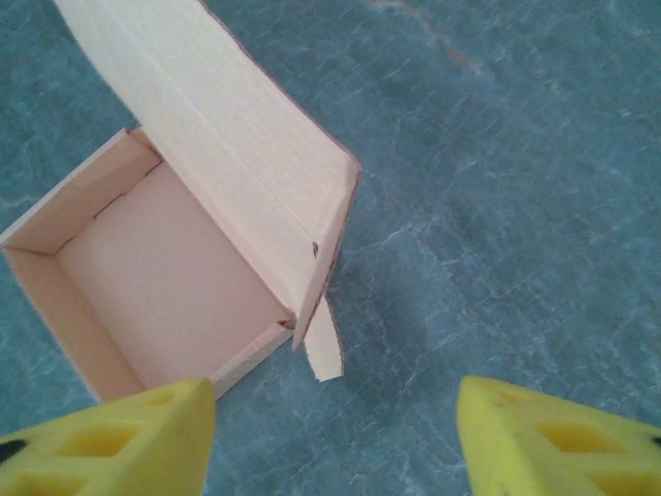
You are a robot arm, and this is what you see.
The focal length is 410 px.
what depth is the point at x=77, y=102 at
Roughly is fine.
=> About 29 centimeters.
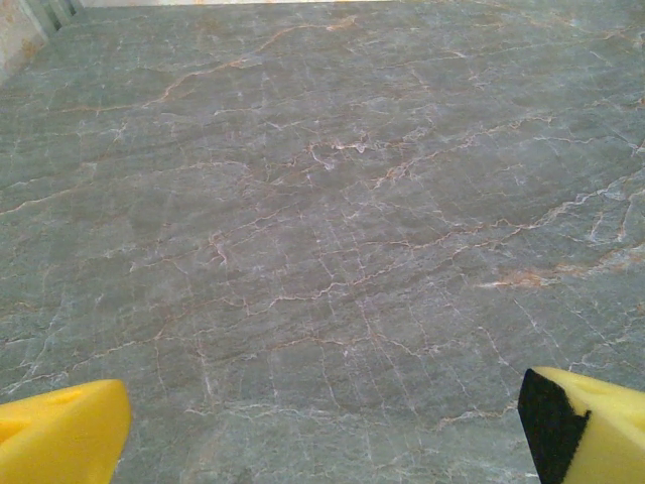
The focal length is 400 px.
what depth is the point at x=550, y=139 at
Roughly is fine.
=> About 25 centimeters.
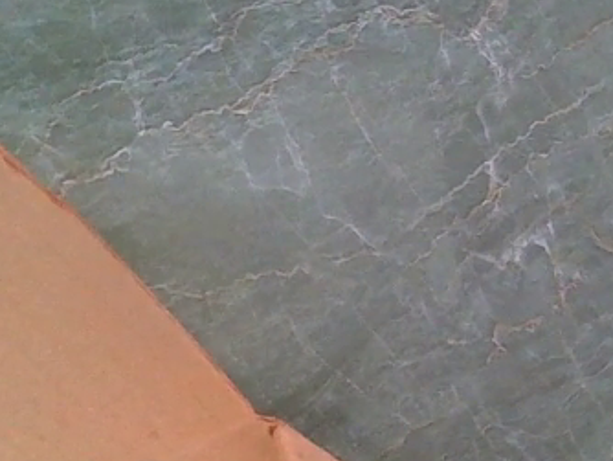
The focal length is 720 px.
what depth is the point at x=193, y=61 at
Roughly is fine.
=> About 22 centimeters.
